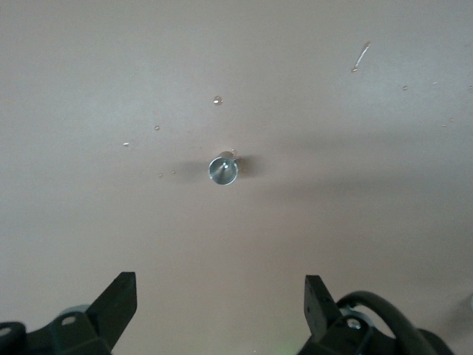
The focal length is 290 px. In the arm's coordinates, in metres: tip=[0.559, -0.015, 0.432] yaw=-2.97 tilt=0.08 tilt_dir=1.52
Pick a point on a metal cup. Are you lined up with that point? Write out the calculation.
Metal cup: pixel (222, 169)
Going straight down, the gripper lands at: (237, 175)
Gap right in the picture ≈ -0.023 m
Gap up in the picture ≈ 0.026 m
Picture right, in the arm's axes = (cos(yaw), sin(yaw)) = (cos(-2.97), sin(-2.97)) = (-0.985, -0.171)
Picture up, in the arm's axes = (-sin(yaw), cos(yaw)) = (0.171, -0.985)
Move = gap right · picture right + gap up · picture up = -0.023 · (-0.985, -0.171) + 0.026 · (0.171, -0.985) = (0.027, -0.022) m
Target = tip + move = (0.559, -0.015) + (0.027, -0.022) = (0.586, -0.037) m
Distance to move = √(0.027² + (-0.022)²) = 0.035 m
Lined up (within 0.02 m)? 0.035 ≥ 0.02, so no
